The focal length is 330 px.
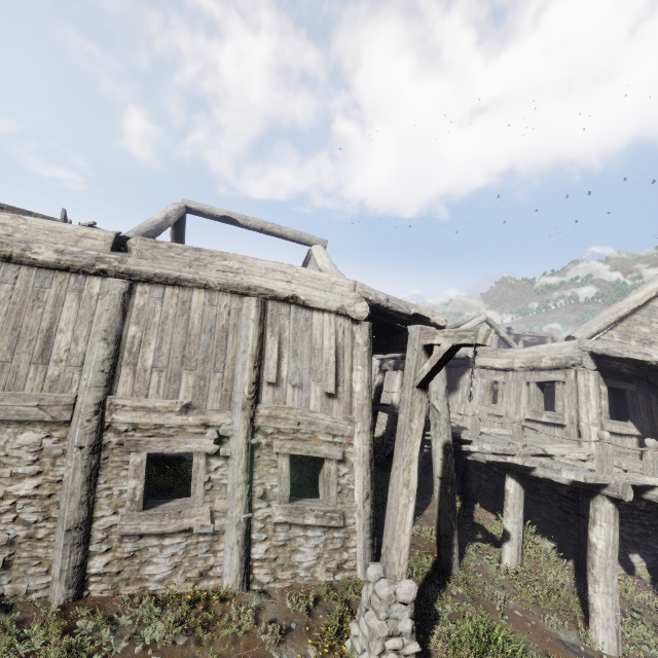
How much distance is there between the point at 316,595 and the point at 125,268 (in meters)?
6.68

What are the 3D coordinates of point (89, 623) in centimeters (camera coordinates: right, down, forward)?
(-329, 405, 452)

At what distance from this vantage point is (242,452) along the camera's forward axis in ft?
19.5

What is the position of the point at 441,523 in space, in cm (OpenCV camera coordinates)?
(245, 424, 716)

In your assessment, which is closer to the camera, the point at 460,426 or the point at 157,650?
the point at 157,650

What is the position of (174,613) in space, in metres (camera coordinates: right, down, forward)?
(-2.33, 4.28, 4.96)

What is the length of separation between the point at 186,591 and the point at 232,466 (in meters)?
2.02

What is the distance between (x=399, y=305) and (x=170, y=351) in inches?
189

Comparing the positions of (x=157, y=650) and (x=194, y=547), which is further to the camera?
(x=194, y=547)

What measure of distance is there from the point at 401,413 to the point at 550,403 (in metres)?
20.0

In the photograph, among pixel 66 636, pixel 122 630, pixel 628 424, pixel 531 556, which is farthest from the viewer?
pixel 628 424

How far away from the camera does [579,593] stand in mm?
7273

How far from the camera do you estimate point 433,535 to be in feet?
28.4

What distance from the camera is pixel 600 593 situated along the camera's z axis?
18.7 feet

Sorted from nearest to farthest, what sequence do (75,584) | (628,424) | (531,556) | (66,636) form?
(66,636) < (75,584) < (531,556) < (628,424)

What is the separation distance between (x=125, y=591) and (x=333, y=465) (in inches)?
151

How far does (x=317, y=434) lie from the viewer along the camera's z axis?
6543 mm

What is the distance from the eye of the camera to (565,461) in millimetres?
8000

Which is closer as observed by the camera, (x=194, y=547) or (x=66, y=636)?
(x=66, y=636)

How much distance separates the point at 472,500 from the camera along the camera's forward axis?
12234 millimetres

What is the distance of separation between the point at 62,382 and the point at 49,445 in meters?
0.96

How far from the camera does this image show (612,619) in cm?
558

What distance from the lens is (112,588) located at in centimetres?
512
